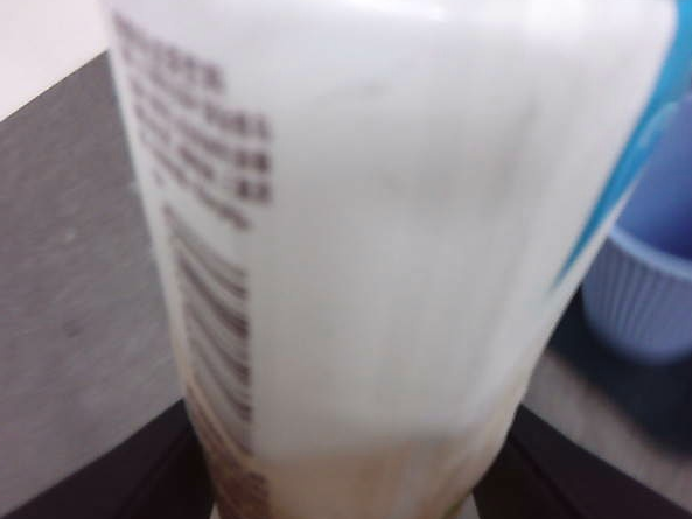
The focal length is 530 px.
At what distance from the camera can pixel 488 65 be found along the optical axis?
0.158 feet

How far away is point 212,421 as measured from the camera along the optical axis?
63 millimetres

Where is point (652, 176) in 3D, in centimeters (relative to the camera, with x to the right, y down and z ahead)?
(12.5, -3.4, 21.6)

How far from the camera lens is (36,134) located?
0.489 m

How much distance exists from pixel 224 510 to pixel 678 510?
69mm

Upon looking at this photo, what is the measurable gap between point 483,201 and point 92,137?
489mm

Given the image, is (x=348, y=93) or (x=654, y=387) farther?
(x=654, y=387)

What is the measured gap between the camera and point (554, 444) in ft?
0.286

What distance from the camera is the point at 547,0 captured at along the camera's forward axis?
5.2cm

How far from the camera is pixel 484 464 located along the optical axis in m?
0.097

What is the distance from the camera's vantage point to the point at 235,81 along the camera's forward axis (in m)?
0.049

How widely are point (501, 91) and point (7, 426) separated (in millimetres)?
379

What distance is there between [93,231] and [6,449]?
6.26 inches

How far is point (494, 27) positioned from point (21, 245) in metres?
0.452

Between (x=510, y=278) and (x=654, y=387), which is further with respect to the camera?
(x=654, y=387)

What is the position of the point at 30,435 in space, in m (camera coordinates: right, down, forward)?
(-0.191, 0.107, 0.323)

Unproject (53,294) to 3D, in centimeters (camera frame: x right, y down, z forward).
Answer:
(-20.8, 2.5, 37.8)

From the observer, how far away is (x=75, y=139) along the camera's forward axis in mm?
470

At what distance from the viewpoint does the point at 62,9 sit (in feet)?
1.528

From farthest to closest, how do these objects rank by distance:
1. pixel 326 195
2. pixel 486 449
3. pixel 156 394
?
pixel 156 394 > pixel 486 449 > pixel 326 195

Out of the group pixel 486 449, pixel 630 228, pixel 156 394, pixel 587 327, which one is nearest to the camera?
pixel 486 449

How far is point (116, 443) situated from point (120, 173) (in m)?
0.223

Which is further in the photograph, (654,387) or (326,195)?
(654,387)
